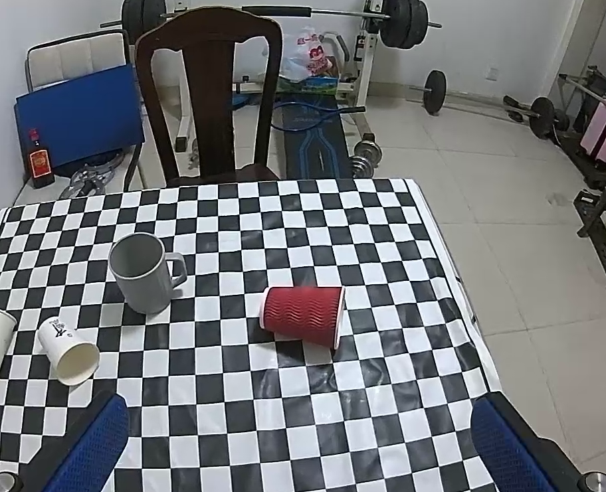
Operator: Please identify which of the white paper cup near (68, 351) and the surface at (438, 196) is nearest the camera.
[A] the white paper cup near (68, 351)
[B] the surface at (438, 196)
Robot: A
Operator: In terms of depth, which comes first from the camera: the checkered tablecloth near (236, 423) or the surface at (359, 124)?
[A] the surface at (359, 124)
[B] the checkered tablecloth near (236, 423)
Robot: B
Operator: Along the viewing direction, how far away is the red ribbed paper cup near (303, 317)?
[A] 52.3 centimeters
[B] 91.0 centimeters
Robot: A
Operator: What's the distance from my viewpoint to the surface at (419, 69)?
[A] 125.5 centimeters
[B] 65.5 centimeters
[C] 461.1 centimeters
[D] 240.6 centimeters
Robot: D
